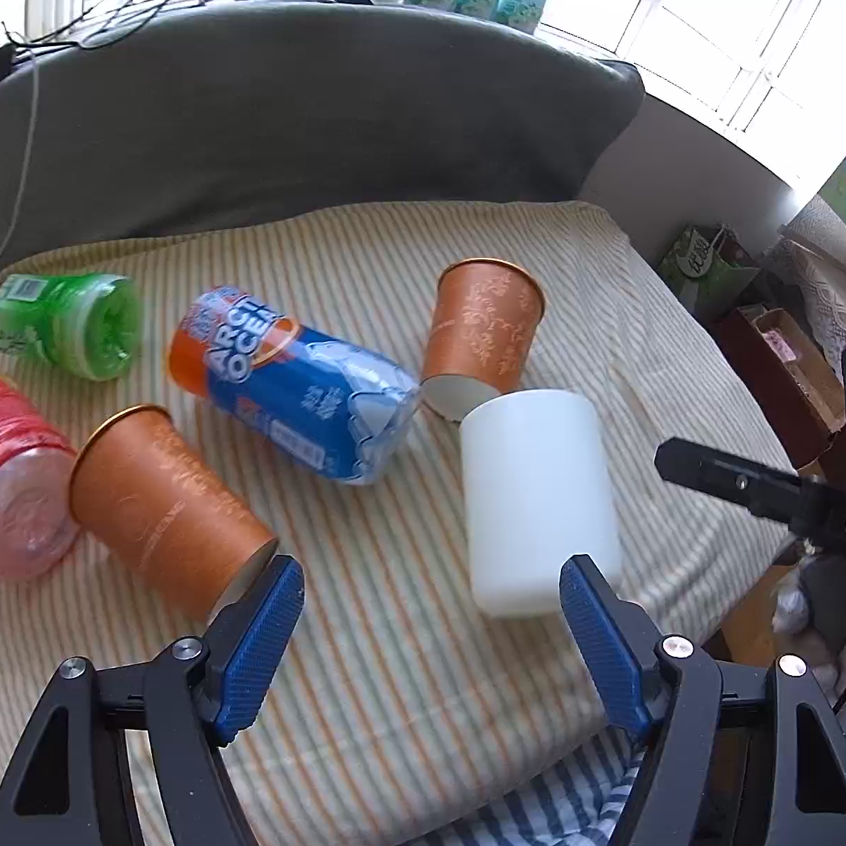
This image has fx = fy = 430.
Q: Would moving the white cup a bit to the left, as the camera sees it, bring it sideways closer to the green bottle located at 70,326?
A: yes
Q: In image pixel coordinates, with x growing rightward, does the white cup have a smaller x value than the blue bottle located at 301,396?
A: no
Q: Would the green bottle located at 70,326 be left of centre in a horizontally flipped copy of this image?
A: no
